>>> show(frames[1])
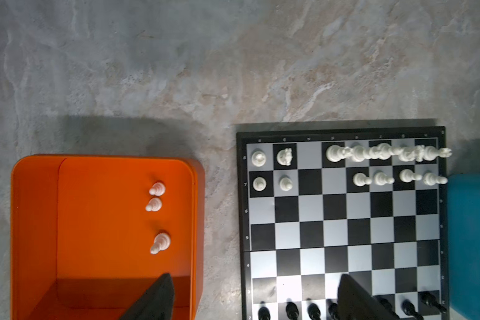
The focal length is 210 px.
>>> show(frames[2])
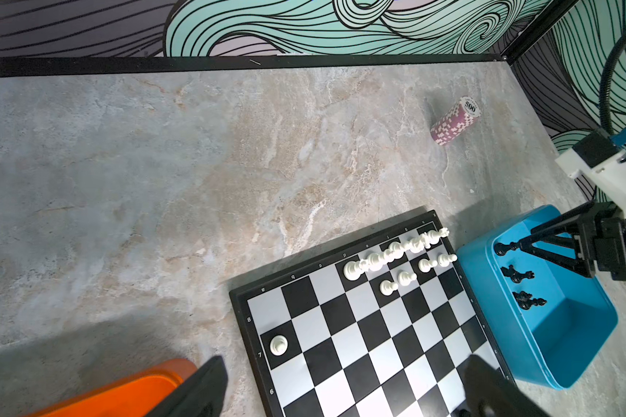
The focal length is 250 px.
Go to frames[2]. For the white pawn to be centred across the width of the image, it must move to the left.
